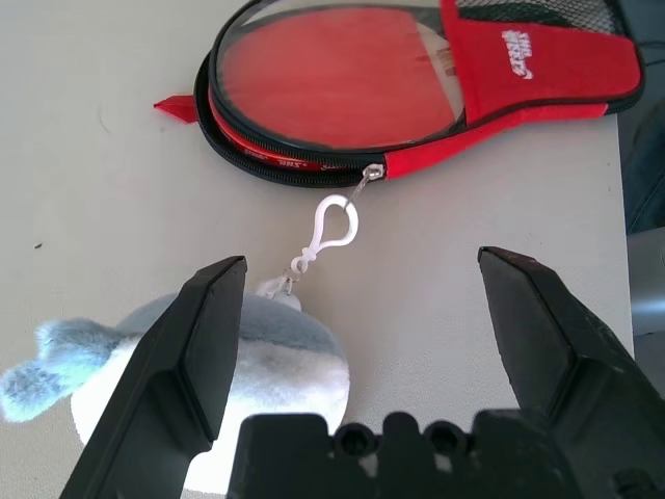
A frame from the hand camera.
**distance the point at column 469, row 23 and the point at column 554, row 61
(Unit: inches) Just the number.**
2.5

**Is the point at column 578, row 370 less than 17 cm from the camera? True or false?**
True.

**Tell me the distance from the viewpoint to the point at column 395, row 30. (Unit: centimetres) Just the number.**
31.5

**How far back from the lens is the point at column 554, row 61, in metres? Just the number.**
0.267

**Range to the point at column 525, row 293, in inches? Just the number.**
3.7

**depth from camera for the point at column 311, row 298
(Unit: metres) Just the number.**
0.210

